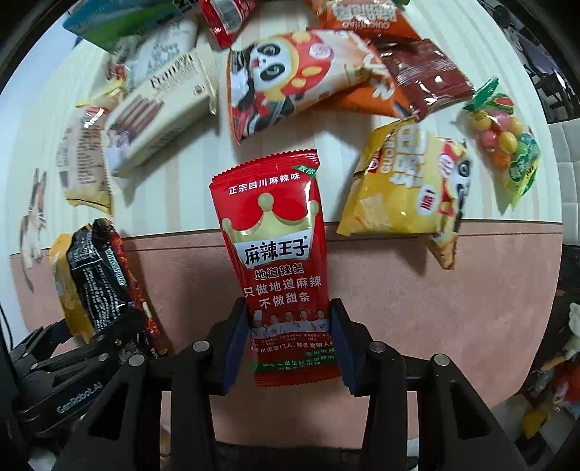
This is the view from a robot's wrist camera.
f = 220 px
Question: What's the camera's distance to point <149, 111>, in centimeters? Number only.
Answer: 12.5

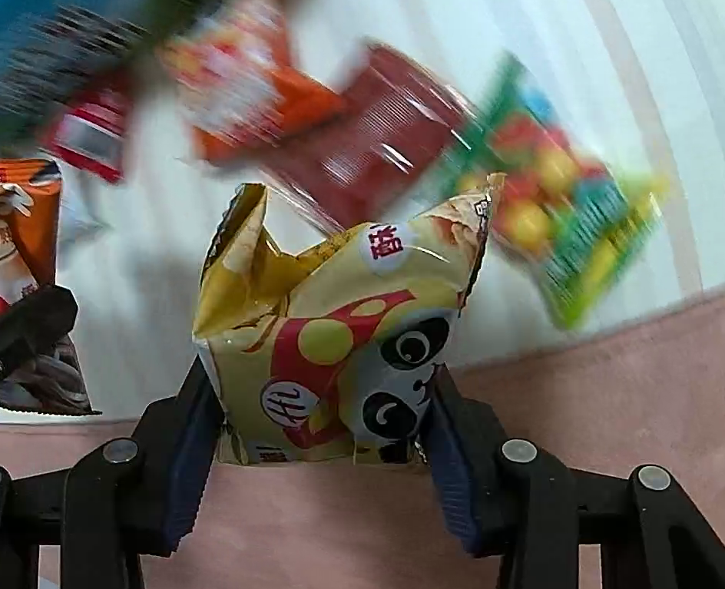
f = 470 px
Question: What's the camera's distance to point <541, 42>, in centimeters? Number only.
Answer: 17.3

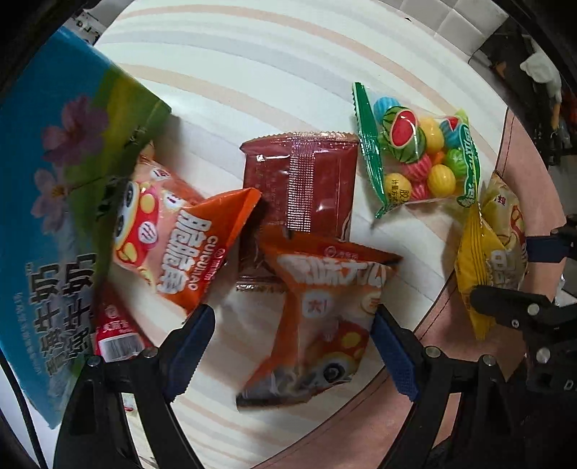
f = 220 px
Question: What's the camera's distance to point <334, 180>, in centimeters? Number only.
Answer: 10.8

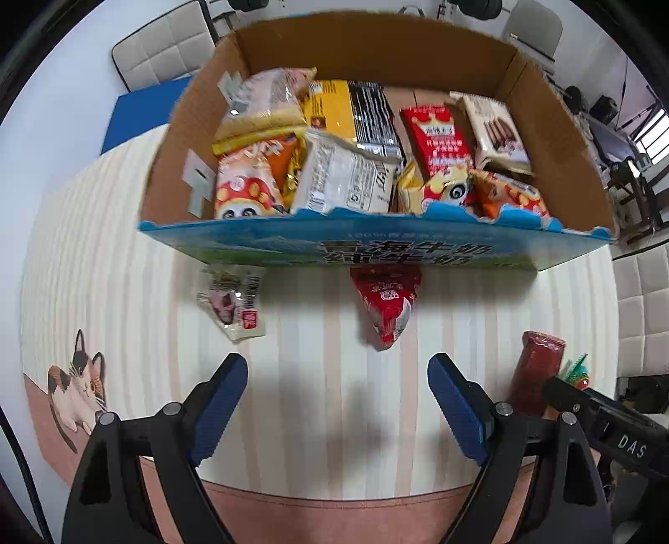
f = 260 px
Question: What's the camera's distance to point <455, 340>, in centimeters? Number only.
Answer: 20.4

